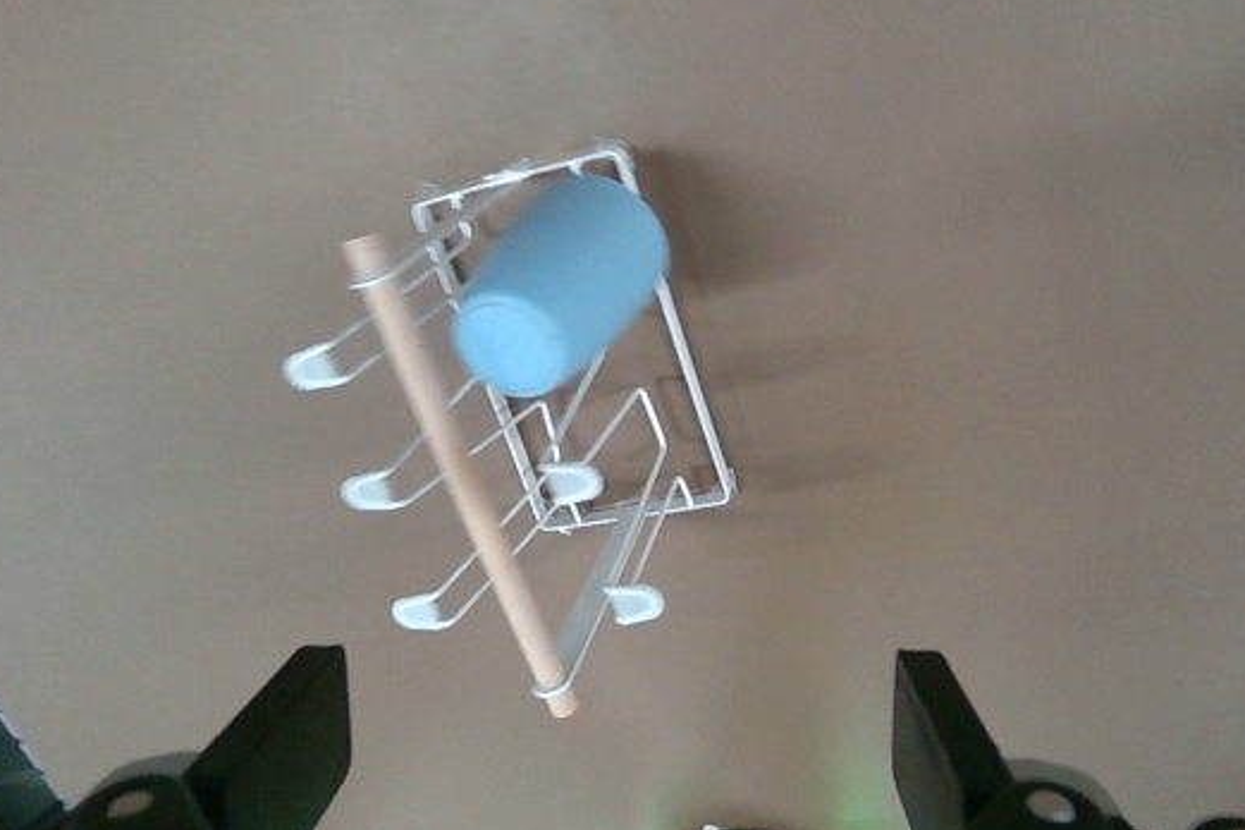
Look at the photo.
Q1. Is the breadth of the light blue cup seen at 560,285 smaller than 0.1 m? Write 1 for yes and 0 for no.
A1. 1

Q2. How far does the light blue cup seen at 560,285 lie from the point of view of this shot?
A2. The distance between the lens and the light blue cup seen at 560,285 is 395 mm.

